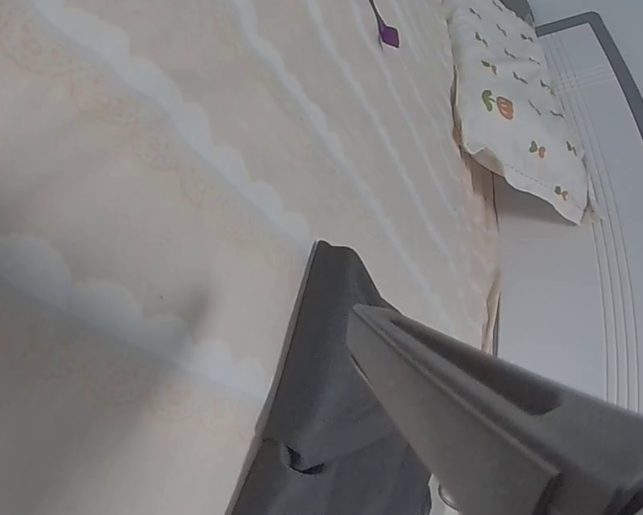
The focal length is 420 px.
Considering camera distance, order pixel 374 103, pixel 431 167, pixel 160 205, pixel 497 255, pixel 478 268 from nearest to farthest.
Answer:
pixel 160 205, pixel 374 103, pixel 431 167, pixel 478 268, pixel 497 255

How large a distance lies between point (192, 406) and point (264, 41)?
0.578ft

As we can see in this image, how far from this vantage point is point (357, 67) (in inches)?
13.10

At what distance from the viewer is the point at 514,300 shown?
942 millimetres

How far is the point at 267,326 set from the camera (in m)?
0.204

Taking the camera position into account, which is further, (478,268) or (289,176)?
(478,268)

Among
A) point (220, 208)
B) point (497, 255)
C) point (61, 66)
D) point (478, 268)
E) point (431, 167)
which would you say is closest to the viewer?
point (61, 66)

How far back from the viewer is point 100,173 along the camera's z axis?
117 millimetres

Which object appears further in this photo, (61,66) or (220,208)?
(220,208)

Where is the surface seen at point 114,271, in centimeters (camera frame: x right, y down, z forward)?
(-6.3, 0.7, 12.4)

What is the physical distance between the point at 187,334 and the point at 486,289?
85.2cm

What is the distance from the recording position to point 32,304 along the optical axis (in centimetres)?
9.9

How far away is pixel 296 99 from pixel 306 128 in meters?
0.018

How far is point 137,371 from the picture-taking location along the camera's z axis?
0.135 meters

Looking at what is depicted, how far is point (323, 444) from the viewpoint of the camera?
20.1cm

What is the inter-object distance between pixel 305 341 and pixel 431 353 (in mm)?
126

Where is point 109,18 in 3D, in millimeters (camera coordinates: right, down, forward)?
(-68, -79, 113)

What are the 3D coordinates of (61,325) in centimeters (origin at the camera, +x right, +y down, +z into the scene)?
(-7.1, 2.4, 10.8)

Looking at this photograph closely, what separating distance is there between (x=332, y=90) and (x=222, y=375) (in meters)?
0.198

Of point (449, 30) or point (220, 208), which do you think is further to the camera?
point (449, 30)

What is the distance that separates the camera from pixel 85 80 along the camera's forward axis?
0.107m

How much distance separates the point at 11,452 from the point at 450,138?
0.720 meters

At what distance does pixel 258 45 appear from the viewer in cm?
19.7
